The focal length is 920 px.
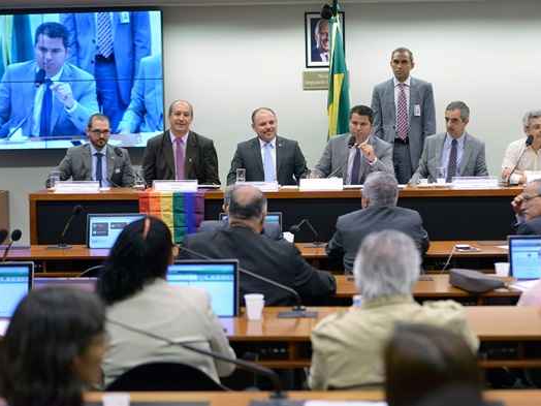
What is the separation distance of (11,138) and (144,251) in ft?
22.1

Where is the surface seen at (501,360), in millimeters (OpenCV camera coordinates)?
(916, 623, 3644)

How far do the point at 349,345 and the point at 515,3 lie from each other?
25.2 ft

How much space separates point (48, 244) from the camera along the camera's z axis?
722cm

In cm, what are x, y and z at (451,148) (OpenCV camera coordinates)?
(156, -47, 793)

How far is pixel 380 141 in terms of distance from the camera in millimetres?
7765

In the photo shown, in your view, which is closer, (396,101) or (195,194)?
(195,194)

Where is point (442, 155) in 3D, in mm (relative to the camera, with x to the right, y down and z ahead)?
(1493, -413, 7982)

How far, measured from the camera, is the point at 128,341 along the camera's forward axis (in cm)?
306

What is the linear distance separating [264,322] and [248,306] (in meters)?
0.12

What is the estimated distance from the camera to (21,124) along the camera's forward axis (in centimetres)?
950

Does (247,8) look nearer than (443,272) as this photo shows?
No

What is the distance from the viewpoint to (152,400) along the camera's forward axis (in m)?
2.72

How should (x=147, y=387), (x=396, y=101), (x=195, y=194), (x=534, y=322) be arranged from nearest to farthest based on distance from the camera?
(x=147, y=387) < (x=534, y=322) < (x=195, y=194) < (x=396, y=101)

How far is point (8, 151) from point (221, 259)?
627 cm

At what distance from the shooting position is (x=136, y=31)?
940cm

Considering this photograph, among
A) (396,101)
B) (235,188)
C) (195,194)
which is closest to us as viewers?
(235,188)

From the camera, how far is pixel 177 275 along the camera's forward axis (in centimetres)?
404

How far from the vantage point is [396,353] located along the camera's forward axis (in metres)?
1.40

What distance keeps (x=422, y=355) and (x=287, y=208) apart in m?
5.70

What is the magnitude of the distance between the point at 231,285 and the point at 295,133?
229 inches

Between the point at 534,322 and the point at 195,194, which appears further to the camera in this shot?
the point at 195,194

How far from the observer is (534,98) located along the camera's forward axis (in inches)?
381
